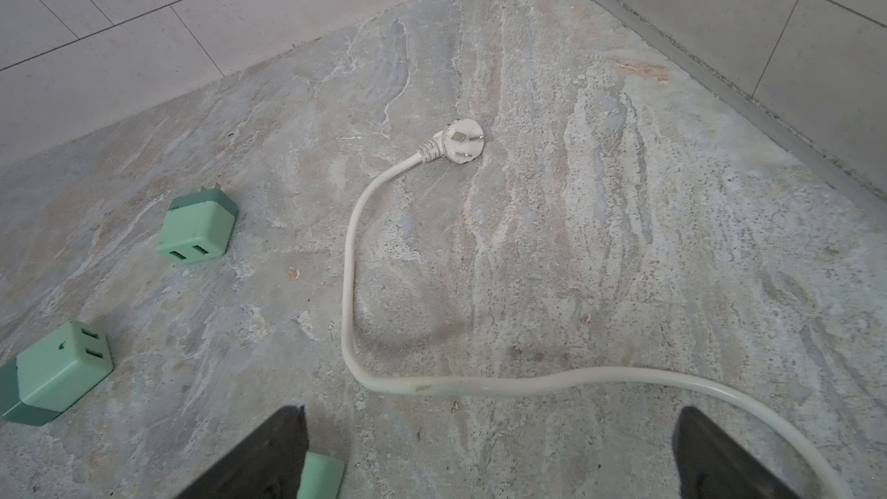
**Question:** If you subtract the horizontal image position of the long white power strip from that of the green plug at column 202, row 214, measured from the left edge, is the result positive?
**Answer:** No

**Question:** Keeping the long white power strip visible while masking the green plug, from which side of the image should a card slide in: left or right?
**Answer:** Left

